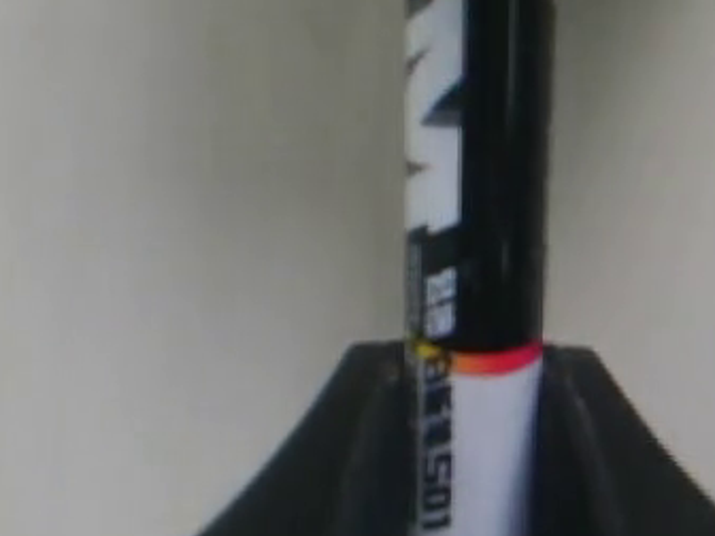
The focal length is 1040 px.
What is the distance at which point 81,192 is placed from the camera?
0.150m

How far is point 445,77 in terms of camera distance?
0.086 meters

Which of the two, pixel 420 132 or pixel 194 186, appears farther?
pixel 194 186

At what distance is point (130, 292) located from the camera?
0.511 feet

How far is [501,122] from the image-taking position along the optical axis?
0.086m

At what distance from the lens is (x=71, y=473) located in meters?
0.175

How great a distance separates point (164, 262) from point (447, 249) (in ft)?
0.228

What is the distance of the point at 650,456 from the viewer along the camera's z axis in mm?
92

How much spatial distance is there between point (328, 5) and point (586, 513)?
2.80 inches

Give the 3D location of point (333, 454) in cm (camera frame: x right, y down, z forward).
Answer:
(-0.2, 1.6, 9.3)

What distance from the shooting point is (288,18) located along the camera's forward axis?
0.426ft

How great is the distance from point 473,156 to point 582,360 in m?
0.035

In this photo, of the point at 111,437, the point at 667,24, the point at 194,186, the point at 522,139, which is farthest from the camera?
the point at 111,437

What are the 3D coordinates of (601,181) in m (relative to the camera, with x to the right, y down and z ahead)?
(0.031, -0.011, 0.130)

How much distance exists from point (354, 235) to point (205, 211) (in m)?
0.021

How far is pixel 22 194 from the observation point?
0.498 ft

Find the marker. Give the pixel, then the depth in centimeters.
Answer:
[479, 111], 8.6 centimeters

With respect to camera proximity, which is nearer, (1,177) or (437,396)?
(437,396)
